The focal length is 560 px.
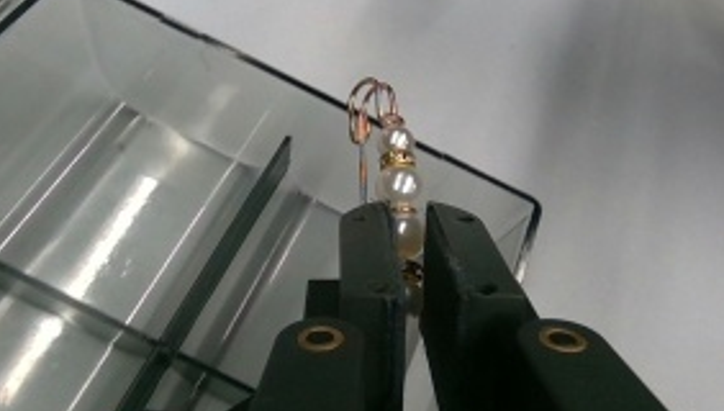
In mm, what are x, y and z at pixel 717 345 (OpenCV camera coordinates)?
(112, 44, 174)

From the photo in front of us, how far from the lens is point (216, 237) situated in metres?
0.15

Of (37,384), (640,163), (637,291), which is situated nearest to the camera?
(37,384)

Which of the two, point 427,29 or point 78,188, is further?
point 427,29

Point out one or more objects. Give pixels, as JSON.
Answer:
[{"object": "clear box", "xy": [70, 294]}]

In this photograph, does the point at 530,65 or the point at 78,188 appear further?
the point at 530,65

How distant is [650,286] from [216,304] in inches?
5.31

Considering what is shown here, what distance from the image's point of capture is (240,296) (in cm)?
14.8

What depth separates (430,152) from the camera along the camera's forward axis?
12.1cm

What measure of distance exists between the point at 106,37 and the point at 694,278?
0.629 ft

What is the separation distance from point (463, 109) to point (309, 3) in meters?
0.07

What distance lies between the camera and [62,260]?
14.3 centimetres

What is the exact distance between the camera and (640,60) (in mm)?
226

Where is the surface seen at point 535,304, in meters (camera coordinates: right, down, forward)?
(0.052, 0.030, 0.166)

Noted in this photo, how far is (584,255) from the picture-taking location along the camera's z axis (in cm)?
17.8

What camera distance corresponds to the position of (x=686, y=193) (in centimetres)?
19.9

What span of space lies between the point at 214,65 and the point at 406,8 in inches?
4.02

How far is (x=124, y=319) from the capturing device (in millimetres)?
140
